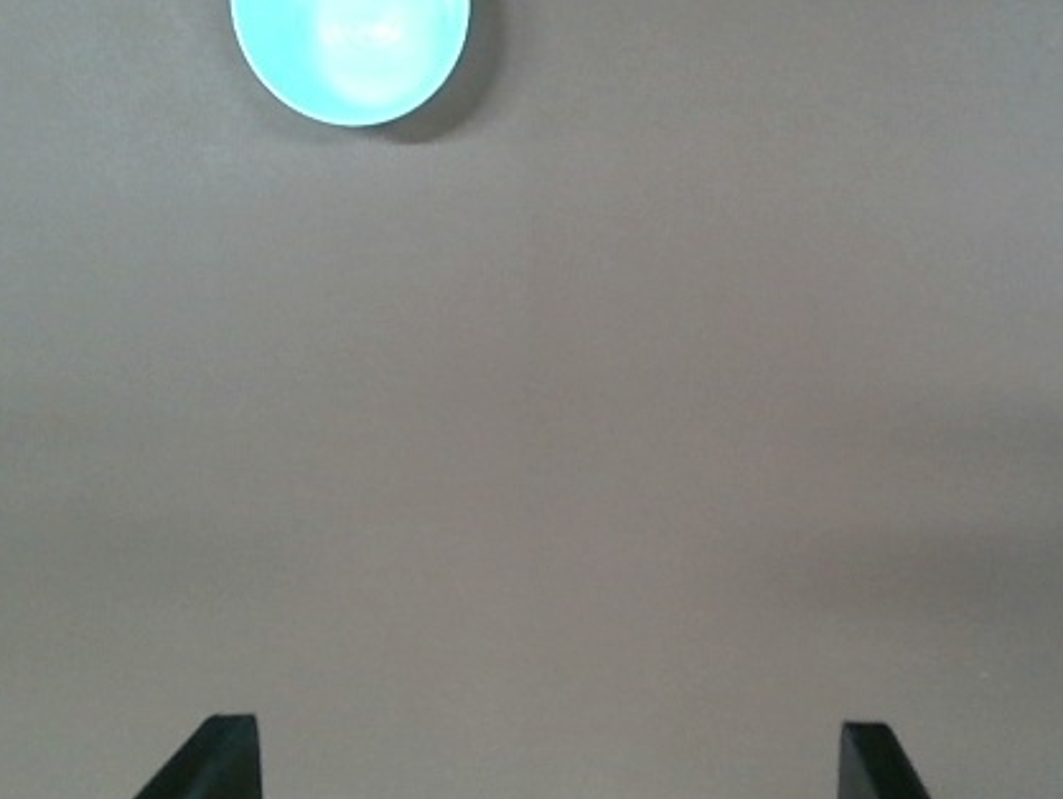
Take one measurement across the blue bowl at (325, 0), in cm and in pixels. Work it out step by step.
Actual span ~ 12.1 cm
Endpoints: (230, 0), (471, 0)
Span in the image = 471 - 230 = 241 px
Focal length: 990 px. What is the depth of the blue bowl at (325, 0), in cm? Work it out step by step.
Depth = focal length * actual span / span in the image = 990 * 12.1 / 241 = 49.7 cm
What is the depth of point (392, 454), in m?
0.569
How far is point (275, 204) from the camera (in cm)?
54.7
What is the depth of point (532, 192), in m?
0.543
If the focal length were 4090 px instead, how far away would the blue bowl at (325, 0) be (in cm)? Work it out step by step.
Depth = focal length * actual span / span in the image = 4090 * 12.1 / 241 = 205.3 cm
